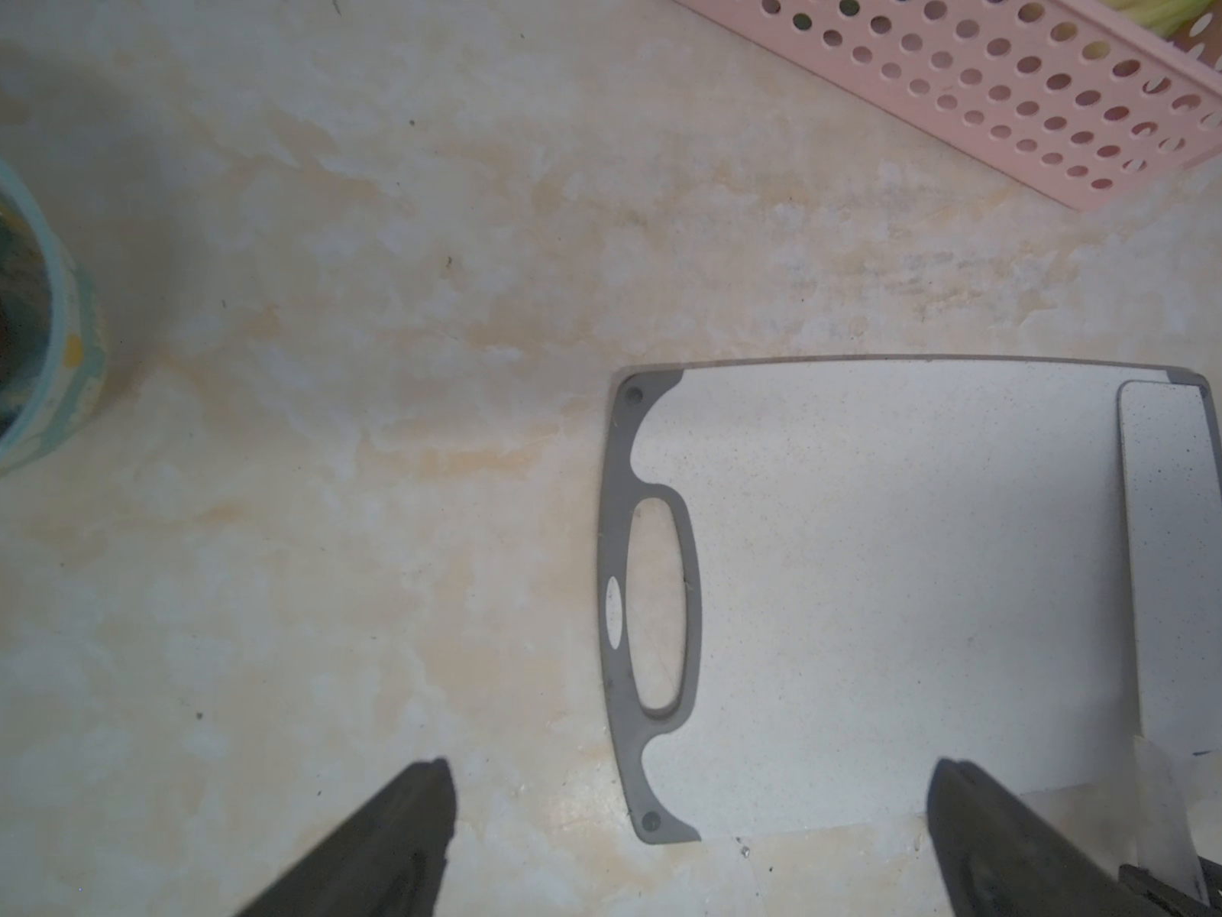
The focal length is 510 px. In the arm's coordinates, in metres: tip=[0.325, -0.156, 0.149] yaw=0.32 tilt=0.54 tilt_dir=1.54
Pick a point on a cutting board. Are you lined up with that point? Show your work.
Cutting board: pixel (895, 501)
Where the gripper would land: (608, 605)
Error right in the image ≈ 0.138 m
Error up in the image ≈ 0.041 m
Image right, in the arm's axes = (cos(yaw), sin(yaw)) = (cos(0.32), sin(0.32)) = (0.949, 0.315)
Image up, in the arm's axes = (-sin(yaw), cos(yaw)) = (-0.315, 0.949)
Move = error right × image right + error up × image up = 0.138 × (0.949, 0.315) + 0.041 × (-0.315, 0.949) = (0.118, 0.082) m
Goal = tip + move = (0.325, -0.156) + (0.118, 0.082) = (0.443, -0.074) m
Distance to move = √(0.118² + 0.082²) = 0.144 m
Lined up (within 0.02 m)? 0.144 ≥ 0.02, so no
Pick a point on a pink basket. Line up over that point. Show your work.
Pink basket: pixel (1083, 103)
Where the gripper would land: (608, 605)
Error right in the image ≈ 0.188 m
Error up in the image ≈ 0.193 m
Image right, in the arm's axes = (cos(yaw), sin(yaw)) = (cos(0.32), sin(0.32)) = (0.949, 0.315)
Image up, in the arm's axes = (-sin(yaw), cos(yaw)) = (-0.315, 0.949)
Move = error right × image right + error up × image up = 0.188 × (0.949, 0.315) + 0.193 × (-0.315, 0.949) = (0.118, 0.242) m
Goal = tip + move = (0.325, -0.156) + (0.118, 0.242) = (0.443, 0.086) m
Distance to move = √(0.118² + 0.242²) = 0.269 m
Lined up to begin with (within 0.02 m)? 0.269 ≥ 0.02, so no
